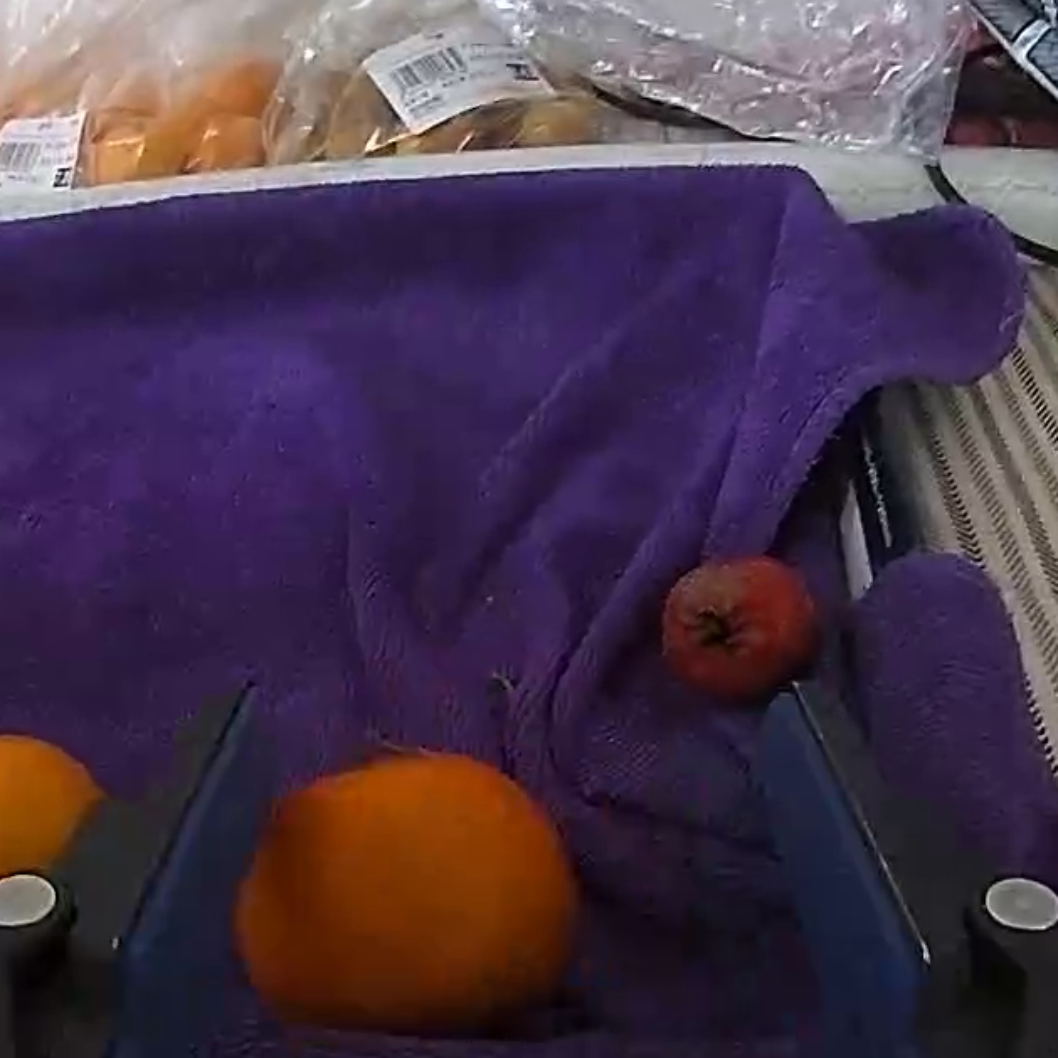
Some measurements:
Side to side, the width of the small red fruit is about 2.4 cm.
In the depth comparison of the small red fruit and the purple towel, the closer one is the small red fruit.
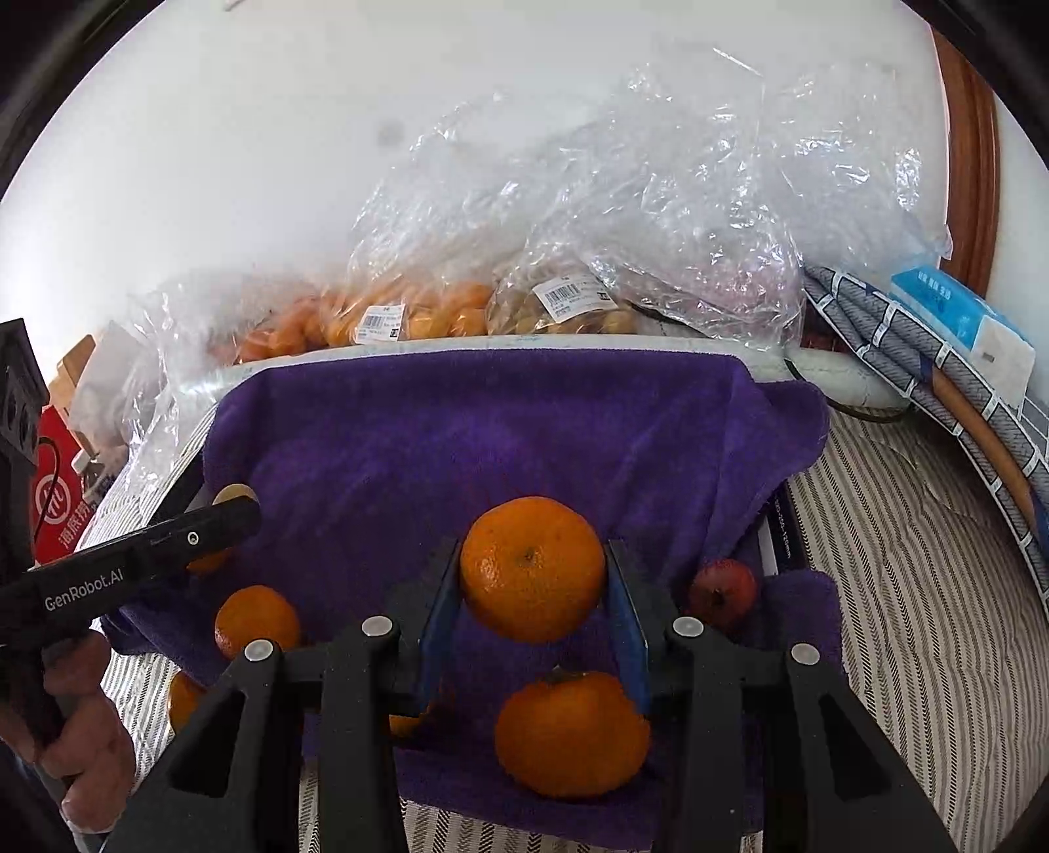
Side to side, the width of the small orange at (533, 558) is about 4.0 cm.
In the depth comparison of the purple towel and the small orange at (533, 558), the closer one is the small orange.
